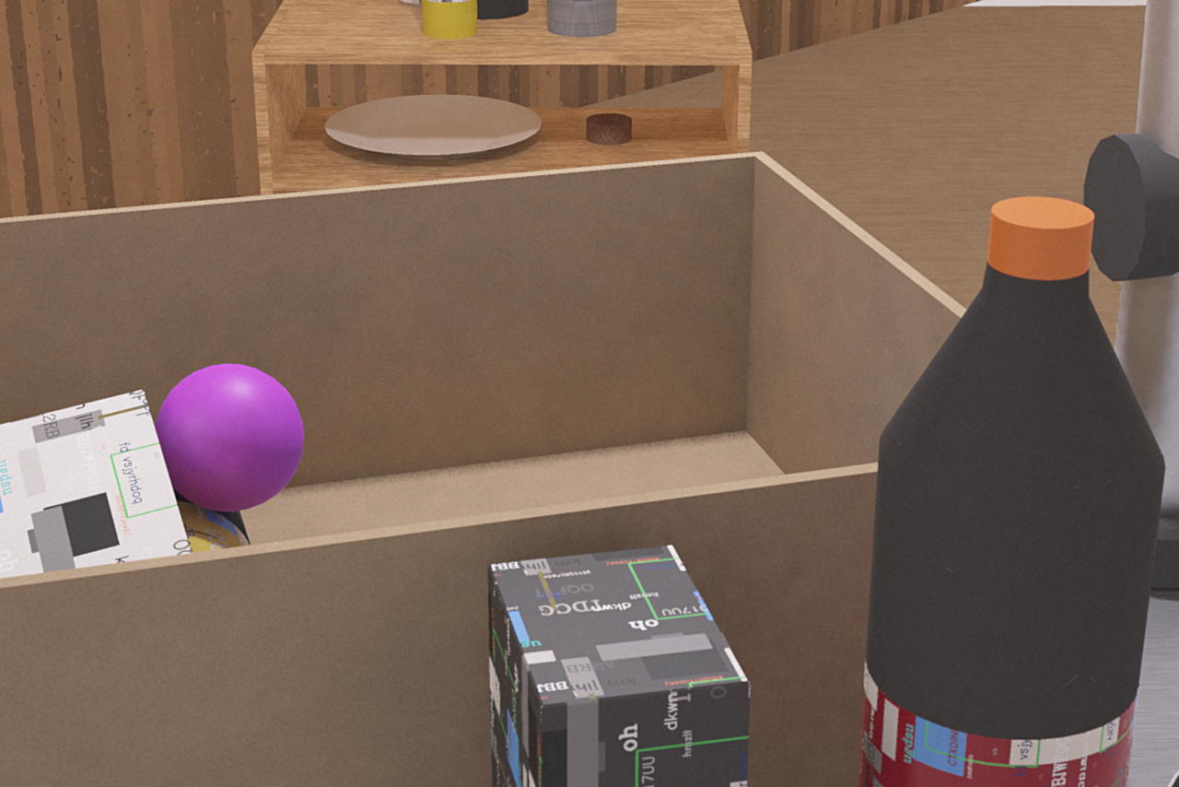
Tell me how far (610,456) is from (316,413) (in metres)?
0.171

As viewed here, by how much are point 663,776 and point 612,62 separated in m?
1.612

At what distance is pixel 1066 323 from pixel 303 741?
31.8 cm

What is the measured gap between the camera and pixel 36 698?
71.8 cm

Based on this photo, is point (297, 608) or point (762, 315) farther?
point (762, 315)

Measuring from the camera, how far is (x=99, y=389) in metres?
1.097

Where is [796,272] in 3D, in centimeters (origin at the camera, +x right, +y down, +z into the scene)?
(11.1, -6.5, 111.5)

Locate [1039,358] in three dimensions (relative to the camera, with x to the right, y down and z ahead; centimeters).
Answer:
(13.3, -1.0, 61.4)

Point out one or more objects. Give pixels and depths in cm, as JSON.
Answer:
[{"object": "bottle", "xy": [1013, 535], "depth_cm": 61.5}]

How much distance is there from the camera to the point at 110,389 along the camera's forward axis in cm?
109.8

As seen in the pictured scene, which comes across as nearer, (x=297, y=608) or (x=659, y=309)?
(x=297, y=608)

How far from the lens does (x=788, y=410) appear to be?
1149mm

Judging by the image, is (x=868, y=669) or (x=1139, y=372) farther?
(x=1139, y=372)

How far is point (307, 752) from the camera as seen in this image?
758mm

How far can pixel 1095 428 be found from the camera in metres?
0.616

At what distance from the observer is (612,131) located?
2363mm

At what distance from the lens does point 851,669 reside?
815 millimetres

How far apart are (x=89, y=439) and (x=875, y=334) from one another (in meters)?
0.380
